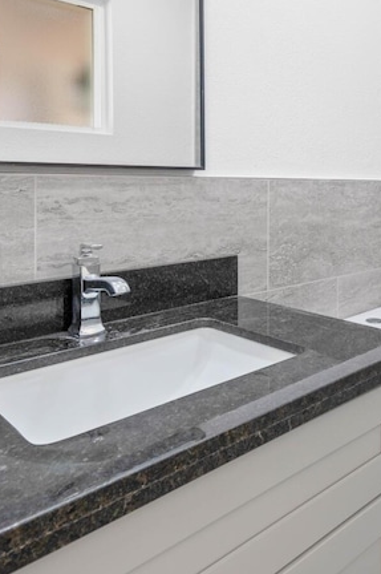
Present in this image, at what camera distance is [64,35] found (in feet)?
3.37

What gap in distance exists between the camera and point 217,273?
130 cm

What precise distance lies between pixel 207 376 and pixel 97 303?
256 millimetres

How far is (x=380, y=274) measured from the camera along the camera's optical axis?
5.67ft

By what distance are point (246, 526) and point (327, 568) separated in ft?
0.69

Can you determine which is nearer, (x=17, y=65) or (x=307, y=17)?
(x=17, y=65)

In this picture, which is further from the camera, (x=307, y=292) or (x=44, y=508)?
(x=307, y=292)

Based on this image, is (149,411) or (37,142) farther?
(37,142)

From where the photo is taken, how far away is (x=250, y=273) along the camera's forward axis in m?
1.38

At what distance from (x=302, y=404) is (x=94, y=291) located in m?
0.49

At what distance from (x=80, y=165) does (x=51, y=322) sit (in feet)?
1.00

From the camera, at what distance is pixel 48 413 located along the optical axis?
0.96 meters

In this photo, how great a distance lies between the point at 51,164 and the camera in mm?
1047

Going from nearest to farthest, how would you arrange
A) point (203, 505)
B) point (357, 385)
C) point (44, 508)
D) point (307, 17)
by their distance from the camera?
point (44, 508)
point (203, 505)
point (357, 385)
point (307, 17)

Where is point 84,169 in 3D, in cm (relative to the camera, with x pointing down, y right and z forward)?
(-24, -21, 109)

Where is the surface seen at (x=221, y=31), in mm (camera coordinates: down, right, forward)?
(-639, 73, 1241)

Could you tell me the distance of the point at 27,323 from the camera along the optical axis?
1064 mm

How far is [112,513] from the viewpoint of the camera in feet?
1.91

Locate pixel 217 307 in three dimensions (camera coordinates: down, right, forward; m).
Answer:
(0.04, 0.07, 1.25)

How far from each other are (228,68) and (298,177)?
1.20 feet

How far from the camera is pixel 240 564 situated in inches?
29.2

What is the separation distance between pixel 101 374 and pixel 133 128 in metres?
0.51

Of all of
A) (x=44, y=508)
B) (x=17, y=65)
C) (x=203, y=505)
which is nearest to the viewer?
(x=44, y=508)
